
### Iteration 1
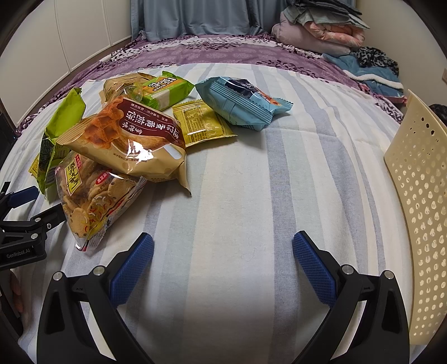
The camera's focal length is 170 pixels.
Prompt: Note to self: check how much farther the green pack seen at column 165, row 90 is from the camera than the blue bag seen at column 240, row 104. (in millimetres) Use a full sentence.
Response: Taking the blue bag seen at column 240, row 104 as the reference, the green pack seen at column 165, row 90 is farther away by 47 millimetres.

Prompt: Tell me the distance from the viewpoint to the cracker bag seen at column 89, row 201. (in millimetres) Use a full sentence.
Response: The cracker bag seen at column 89, row 201 appears at a camera distance of 91 millimetres.

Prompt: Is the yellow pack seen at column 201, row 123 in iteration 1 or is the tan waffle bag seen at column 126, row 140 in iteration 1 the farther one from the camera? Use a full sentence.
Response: Comparing the yellow pack seen at column 201, row 123 in iteration 1 with the tan waffle bag seen at column 126, row 140 in iteration 1, the object at greater depth is the yellow pack.

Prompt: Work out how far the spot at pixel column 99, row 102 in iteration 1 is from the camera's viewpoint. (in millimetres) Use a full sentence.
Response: The camera sees the spot at pixel column 99, row 102 in iteration 1 at a depth of 250 millimetres.


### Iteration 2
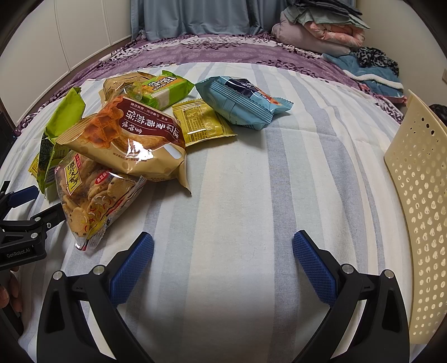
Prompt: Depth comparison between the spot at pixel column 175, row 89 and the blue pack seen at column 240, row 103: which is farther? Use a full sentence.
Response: Of the spot at pixel column 175, row 89 and the blue pack seen at column 240, row 103, the camera is farther from the spot at pixel column 175, row 89.

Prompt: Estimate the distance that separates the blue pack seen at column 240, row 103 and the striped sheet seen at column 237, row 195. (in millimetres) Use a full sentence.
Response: Between the blue pack seen at column 240, row 103 and the striped sheet seen at column 237, row 195, the distance is 80 millimetres.

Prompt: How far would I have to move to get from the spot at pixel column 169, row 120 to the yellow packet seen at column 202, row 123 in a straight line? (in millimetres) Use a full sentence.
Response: The vector from the spot at pixel column 169, row 120 to the yellow packet seen at column 202, row 123 has a length of 39 millimetres.

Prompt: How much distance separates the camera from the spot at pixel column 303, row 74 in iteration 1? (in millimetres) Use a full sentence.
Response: Seen from the camera, the spot at pixel column 303, row 74 in iteration 1 lies at a depth of 528 millimetres.

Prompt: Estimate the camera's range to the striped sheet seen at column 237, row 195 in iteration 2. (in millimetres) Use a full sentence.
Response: The camera sees the striped sheet seen at column 237, row 195 in iteration 2 at a depth of 128 millimetres.

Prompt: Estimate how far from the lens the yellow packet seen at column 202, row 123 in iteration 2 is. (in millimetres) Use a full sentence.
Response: From the lens, the yellow packet seen at column 202, row 123 in iteration 2 is about 162 millimetres away.

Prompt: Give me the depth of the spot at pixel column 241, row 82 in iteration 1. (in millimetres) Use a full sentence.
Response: The spot at pixel column 241, row 82 in iteration 1 has a depth from the camera of 146 millimetres.

